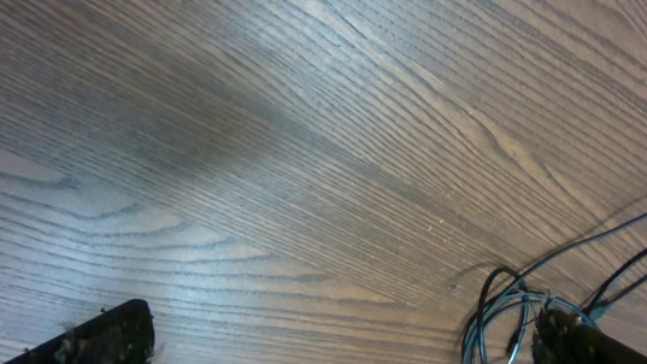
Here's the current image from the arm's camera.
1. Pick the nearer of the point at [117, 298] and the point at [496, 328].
The point at [117, 298].
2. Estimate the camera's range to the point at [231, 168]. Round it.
25 cm.
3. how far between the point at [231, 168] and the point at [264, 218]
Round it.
4 cm.
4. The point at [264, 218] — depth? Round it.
27 cm.
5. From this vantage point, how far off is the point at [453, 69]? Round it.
26 cm.
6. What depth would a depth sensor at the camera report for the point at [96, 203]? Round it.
24 cm.
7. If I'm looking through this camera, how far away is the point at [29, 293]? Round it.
25 cm.
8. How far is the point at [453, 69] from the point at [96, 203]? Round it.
24 cm.
